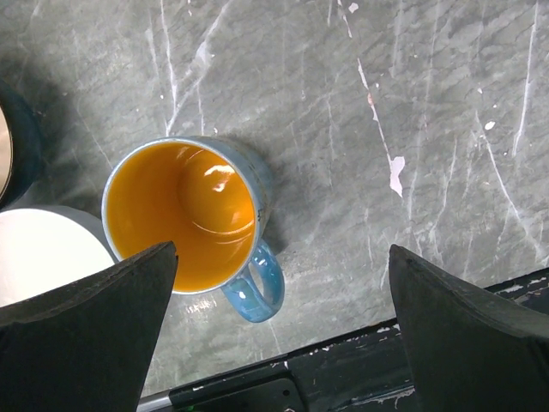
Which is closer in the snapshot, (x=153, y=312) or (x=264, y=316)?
(x=153, y=312)

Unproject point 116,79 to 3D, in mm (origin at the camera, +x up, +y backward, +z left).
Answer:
(101, -302, 126)

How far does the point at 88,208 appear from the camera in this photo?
1.057 ft

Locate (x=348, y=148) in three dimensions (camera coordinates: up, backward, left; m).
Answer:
(0.046, -0.299, -0.061)

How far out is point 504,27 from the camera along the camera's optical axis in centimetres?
27.4

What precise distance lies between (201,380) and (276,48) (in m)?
0.300

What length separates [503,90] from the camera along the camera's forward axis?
28.2 centimetres

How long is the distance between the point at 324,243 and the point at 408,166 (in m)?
0.095

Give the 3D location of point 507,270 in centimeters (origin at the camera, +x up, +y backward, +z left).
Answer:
(-5.6, -30.7, -20.2)

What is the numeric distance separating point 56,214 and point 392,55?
270 mm

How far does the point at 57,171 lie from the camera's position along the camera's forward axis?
0.318 metres

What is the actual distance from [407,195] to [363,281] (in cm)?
8.3

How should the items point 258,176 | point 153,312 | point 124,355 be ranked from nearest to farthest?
point 124,355 < point 153,312 < point 258,176

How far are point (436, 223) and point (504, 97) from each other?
0.114m

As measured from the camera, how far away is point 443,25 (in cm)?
27.7

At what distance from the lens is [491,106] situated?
11.20 inches

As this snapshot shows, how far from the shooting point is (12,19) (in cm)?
29.9

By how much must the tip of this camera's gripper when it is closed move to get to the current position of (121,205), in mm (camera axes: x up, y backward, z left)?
(19, -62, 88)

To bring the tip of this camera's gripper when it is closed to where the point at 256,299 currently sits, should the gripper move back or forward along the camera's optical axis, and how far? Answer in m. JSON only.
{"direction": "forward", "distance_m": 0.070}

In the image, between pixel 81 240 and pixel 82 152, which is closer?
pixel 81 240

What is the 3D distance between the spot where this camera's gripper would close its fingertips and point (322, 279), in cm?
18.1

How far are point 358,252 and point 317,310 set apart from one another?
64 millimetres

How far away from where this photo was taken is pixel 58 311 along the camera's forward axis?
0.082m

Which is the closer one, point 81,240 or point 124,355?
point 124,355

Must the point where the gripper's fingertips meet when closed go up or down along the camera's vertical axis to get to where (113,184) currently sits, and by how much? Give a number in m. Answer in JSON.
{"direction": "up", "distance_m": 0.030}

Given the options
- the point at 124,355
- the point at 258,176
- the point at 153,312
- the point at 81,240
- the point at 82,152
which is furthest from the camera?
the point at 82,152

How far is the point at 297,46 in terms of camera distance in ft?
0.943
